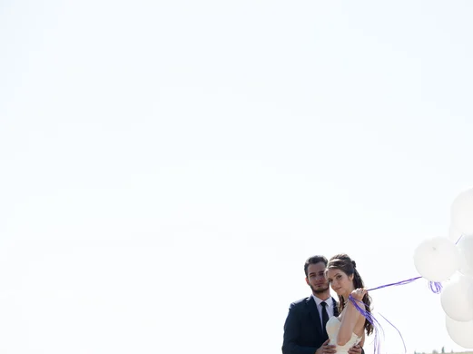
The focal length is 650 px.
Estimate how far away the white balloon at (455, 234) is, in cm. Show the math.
Edges: (449, 227), (460, 237)
True size ~ 21.2 cm
Size in pixels = sqrt((460 - 449)**2 + (237 - 227)**2) = 15 px
Distance = focal length * true size / size in pixels = 650 * 21.2 / 15 = 918.7 cm
